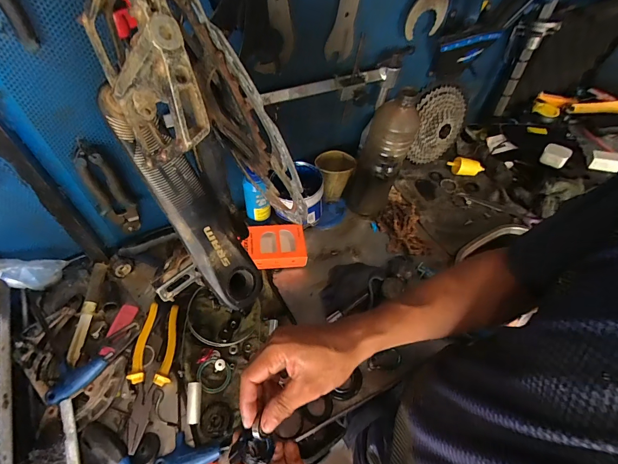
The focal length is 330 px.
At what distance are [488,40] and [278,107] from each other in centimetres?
38.7

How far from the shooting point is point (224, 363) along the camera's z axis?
0.516 metres

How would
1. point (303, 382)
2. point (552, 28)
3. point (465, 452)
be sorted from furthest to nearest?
point (552, 28) > point (303, 382) > point (465, 452)

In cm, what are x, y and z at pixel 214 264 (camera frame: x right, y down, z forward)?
(-8.5, 2.9, 28.8)

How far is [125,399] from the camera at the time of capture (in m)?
0.471

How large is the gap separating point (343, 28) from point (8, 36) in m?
0.410

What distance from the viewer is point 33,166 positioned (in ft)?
1.401

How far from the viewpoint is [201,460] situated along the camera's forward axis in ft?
1.401

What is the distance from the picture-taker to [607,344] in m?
0.203

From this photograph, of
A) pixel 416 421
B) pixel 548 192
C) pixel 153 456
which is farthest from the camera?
pixel 548 192

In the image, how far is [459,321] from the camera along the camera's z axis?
396 millimetres

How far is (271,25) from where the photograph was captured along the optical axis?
1.468 ft

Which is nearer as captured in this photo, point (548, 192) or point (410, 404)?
point (410, 404)

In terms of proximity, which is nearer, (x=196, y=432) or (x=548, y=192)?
(x=196, y=432)

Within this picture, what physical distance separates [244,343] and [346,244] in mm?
277

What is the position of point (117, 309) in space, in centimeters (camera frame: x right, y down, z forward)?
(-33.4, 13.5, 55.2)

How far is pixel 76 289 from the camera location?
547mm

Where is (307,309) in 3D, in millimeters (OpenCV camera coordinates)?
(-5, 138, 588)

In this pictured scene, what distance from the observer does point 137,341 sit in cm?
49.7

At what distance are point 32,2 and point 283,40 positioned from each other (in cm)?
28.7

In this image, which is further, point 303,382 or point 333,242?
point 333,242

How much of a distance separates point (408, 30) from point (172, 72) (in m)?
0.523

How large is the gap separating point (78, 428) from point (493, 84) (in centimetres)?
98.8
